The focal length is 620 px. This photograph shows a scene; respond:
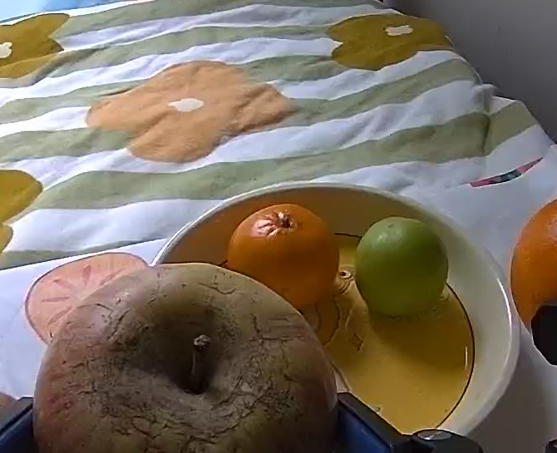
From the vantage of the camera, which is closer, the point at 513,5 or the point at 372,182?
the point at 372,182

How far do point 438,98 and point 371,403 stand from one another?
2.120 feet

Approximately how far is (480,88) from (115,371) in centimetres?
84.5

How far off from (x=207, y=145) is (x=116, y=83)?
0.815ft

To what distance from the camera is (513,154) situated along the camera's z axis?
752 millimetres

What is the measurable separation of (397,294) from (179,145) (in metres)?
0.543

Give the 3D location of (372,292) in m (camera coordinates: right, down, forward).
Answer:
(0.051, 0.035, 0.331)

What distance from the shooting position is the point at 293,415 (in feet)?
0.383

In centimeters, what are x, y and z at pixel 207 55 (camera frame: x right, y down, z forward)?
(-11.5, -29.1, 102.1)

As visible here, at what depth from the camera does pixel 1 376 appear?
1.034 feet

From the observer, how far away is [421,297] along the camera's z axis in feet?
1.067

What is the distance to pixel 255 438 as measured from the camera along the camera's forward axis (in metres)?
0.111

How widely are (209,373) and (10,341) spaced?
0.849 ft

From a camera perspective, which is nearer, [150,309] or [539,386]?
[150,309]

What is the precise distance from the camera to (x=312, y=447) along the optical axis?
11.8cm

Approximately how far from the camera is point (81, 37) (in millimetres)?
1084

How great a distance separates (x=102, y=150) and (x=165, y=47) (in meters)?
0.321

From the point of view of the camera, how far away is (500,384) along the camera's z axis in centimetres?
27.1

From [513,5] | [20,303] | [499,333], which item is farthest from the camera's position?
[513,5]

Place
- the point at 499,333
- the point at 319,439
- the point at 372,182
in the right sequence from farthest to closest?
1. the point at 372,182
2. the point at 499,333
3. the point at 319,439

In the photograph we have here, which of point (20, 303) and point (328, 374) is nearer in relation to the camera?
point (328, 374)

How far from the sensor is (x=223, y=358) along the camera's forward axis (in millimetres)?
123

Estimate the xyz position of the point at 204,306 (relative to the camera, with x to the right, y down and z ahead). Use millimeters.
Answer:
(-15, 17, 128)
